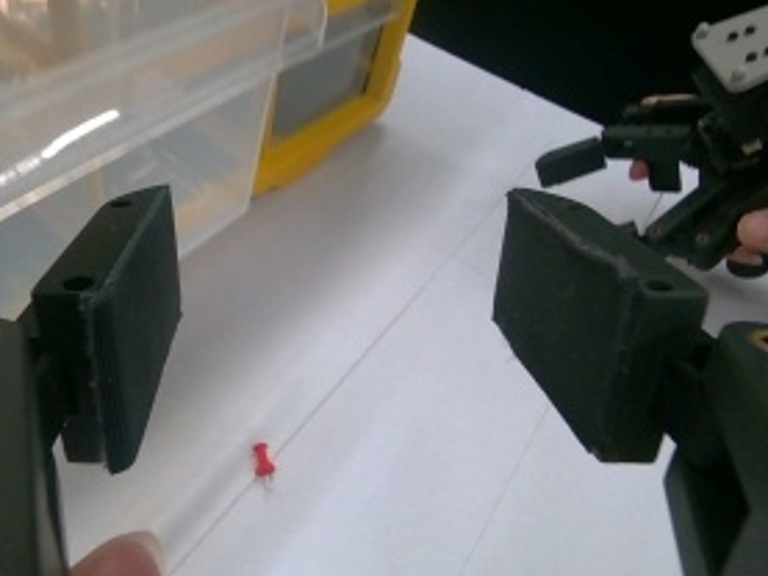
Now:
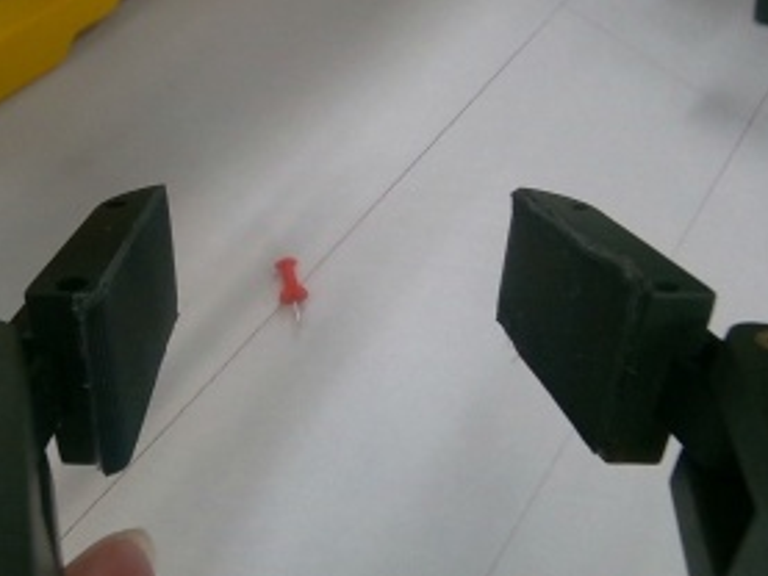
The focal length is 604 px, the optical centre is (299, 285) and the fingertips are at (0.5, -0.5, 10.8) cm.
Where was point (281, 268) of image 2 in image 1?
[256, 450]
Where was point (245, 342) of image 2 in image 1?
[230, 505]
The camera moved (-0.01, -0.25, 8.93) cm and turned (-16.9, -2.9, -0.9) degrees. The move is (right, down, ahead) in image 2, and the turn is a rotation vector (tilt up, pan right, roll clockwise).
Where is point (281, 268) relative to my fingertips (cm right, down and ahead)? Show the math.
Match in image 1: (256, 450)
Lens distortion: small
Corrected for the turn = (256, 450) rotated by (16.9, 2.9, 0.9) degrees = (287, 267)
Parallax in x = 287 - 281 = 6 px, too small to triangulate
Estimated depth ~ 18.8 cm
Right of the camera = (x - centre x) * depth / focal length = (281 - 299) * 18.8 / 604 = -0.6 cm
Down from the camera = (y - centre y) * depth / focal length = (268 - 285) * 18.8 / 604 = -0.5 cm
Offset = (right, down, depth) - fingertips = (-0.6, -0.5, 18.8) - (0.5, -0.5, 10.8) = (-1.1, 0.0, 8.0) cm
Between the fingers? no
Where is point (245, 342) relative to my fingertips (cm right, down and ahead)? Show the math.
Match in image 1: (230, 505)
Lens distortion: small, but the point shifts too little to triangulate reliably
Estimated depth ~ 18.0 cm
Right of the camera = (x - centre x) * depth / focal length = (245 - 299) * 18.0 / 604 = -1.6 cm
Down from the camera = (y - centre y) * depth / focal length = (342 - 285) * 18.0 / 604 = 1.7 cm
Offset = (right, down, depth) - fingertips = (-1.6, 1.7, 18.0) - (0.5, -0.5, 10.8) = (-2.1, 2.2, 7.2) cm
Between the fingers? no
